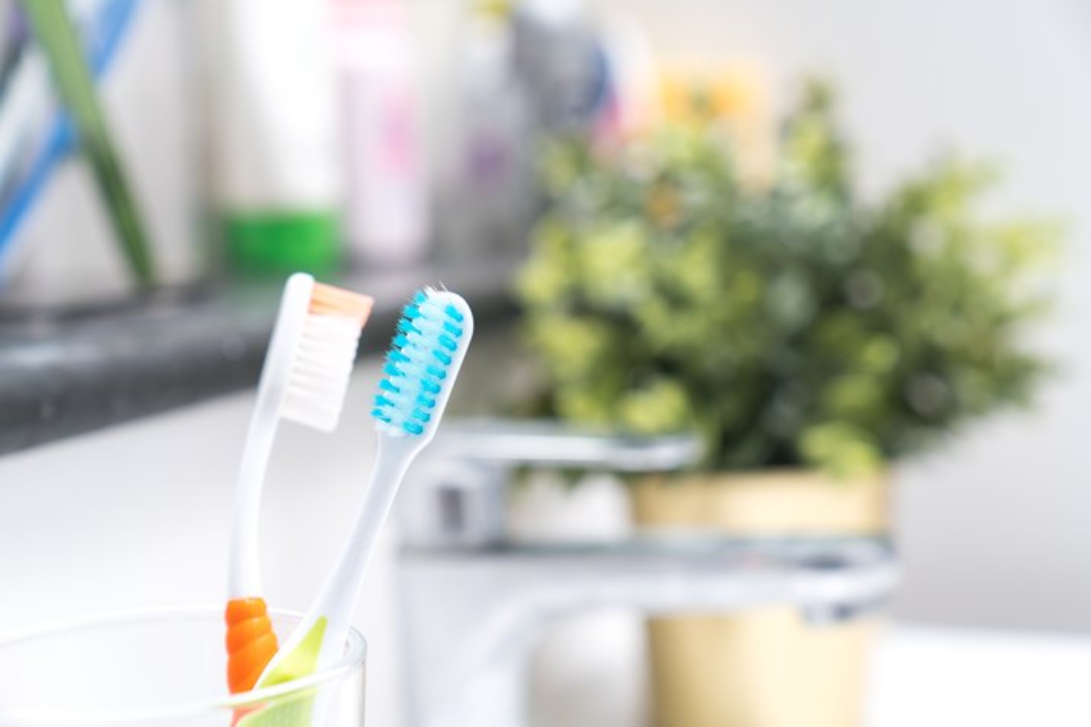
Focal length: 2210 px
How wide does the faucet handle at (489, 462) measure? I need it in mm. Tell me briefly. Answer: Just about 40 millimetres.
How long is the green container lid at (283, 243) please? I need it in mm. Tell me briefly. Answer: Somewhere around 46 millimetres.
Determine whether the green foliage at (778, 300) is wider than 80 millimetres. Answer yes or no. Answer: Yes
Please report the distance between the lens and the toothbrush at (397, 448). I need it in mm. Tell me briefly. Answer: Close to 446 millimetres.
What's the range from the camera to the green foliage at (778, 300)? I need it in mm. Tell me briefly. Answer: 822 millimetres from the camera.
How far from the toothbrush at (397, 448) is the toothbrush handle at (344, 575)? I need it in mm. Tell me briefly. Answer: That's roughly 28 millimetres.
